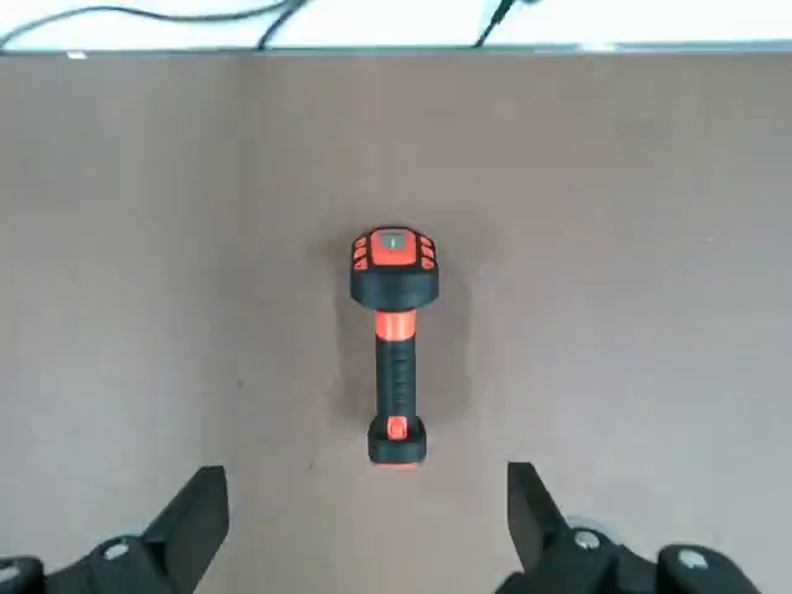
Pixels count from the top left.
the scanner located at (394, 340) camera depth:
376 mm.
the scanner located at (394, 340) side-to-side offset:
5 mm right.
